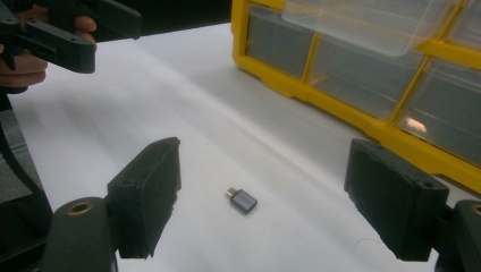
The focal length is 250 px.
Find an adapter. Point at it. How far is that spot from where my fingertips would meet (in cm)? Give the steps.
Where the fingertips would meet: at (259, 154), depth ≈ 11.2 cm
Adapter: at (243, 200), depth ≈ 20.5 cm
Ahead = object depth − fingertip depth = 20.5 − 11.2 = 9.3 cm
Right of the fingertips ≈ -0.6 cm
Down from the fingertips ≈ 4.5 cm
Straight-line distance = √(ahead² + right² + down²) = √(9.3² + (-0.6)² + 4.5²) = 10.3 cm
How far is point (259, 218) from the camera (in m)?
0.20
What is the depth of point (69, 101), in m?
0.30
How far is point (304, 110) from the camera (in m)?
0.34
